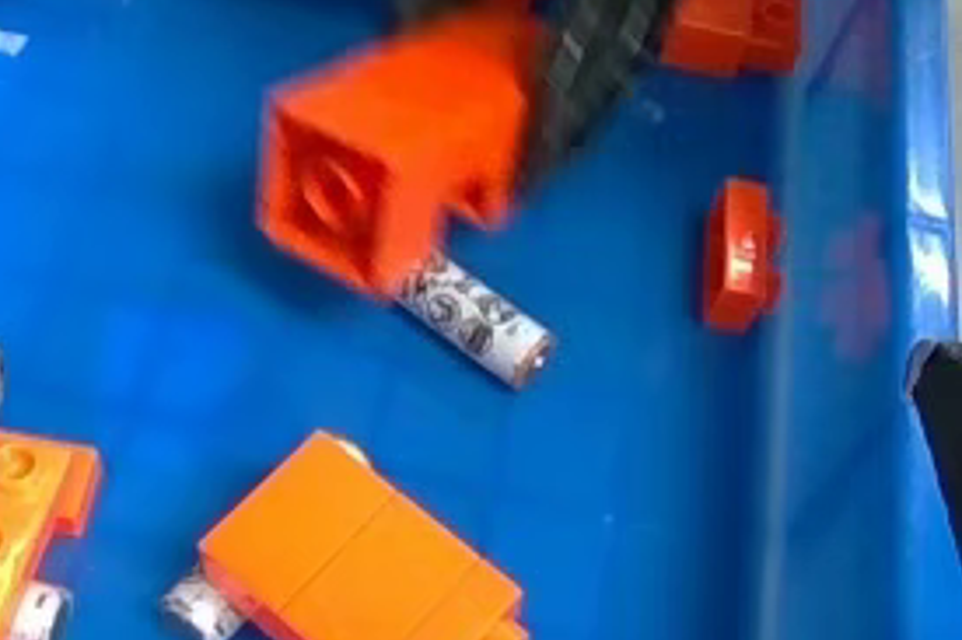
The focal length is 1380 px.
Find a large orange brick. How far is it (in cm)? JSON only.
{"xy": [397, 159], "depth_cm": 23.9}
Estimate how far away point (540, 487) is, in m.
0.256
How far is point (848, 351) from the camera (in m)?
0.235
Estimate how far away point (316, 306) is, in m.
0.274
